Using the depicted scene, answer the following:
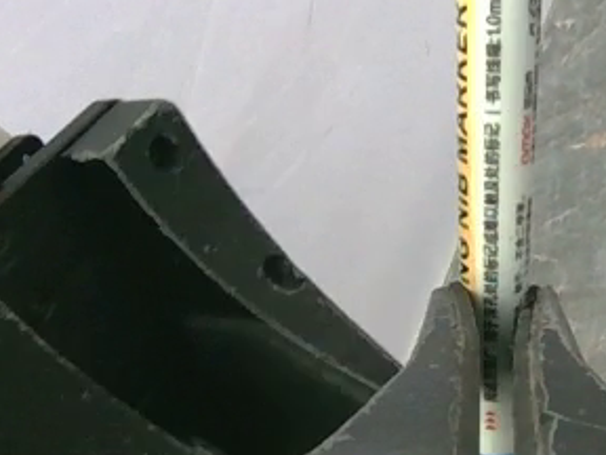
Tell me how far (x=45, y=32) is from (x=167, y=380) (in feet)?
1.537

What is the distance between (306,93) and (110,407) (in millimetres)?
544

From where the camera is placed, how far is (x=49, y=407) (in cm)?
15.5

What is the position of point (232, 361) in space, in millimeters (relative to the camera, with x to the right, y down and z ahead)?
(-13, 27, 191)

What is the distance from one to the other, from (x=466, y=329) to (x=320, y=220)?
1.918 ft

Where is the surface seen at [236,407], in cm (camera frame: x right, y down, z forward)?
(-1.2, 3.7, 19.7)

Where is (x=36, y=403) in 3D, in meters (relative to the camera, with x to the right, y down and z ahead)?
(-0.039, 0.027, 0.154)

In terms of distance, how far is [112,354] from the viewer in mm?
186

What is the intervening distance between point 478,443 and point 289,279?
109 millimetres

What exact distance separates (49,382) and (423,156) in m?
0.599

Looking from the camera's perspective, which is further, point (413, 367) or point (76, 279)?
point (76, 279)

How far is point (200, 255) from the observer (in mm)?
180

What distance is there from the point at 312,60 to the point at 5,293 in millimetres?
536

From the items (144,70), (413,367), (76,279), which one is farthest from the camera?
(144,70)

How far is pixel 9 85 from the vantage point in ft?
2.005

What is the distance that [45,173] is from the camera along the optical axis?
0.178 metres

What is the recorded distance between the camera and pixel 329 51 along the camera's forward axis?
69.3cm

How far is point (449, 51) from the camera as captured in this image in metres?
0.734

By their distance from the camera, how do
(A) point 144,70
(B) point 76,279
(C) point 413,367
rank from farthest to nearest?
(A) point 144,70 → (B) point 76,279 → (C) point 413,367

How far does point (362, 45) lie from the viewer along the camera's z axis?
0.703m

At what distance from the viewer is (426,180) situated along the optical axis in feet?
2.415

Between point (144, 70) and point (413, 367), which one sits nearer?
point (413, 367)

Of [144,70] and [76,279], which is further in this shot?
[144,70]
